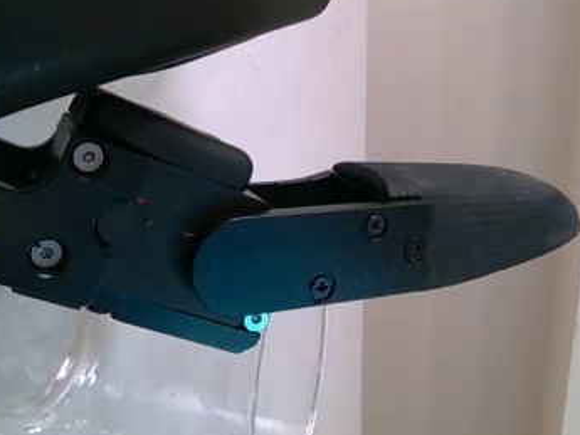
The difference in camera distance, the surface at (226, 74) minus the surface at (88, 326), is 0.108 m.
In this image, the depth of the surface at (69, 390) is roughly 0.168 m.
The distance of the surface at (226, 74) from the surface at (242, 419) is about 0.176 m.
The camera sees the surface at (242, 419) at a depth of 0.143 m.
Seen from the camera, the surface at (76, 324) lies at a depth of 0.174 m.
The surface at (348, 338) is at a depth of 0.542 m.
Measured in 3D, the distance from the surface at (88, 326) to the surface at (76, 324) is 0.003 m.
